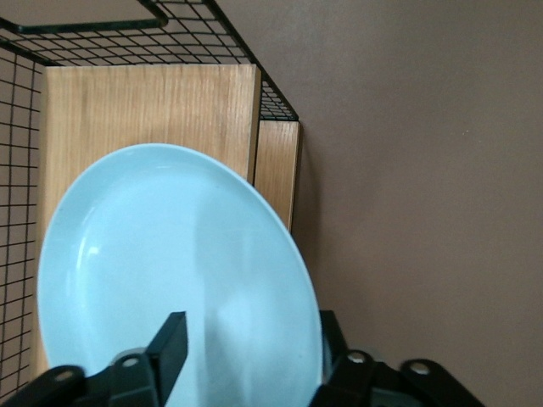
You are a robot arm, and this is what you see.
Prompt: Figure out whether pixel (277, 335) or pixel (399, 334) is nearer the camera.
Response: pixel (277, 335)

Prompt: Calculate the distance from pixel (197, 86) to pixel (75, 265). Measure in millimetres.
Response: 129 mm

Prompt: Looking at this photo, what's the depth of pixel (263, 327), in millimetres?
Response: 157 mm

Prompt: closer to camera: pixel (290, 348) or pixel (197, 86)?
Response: pixel (290, 348)

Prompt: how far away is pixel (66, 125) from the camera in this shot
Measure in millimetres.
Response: 216 mm

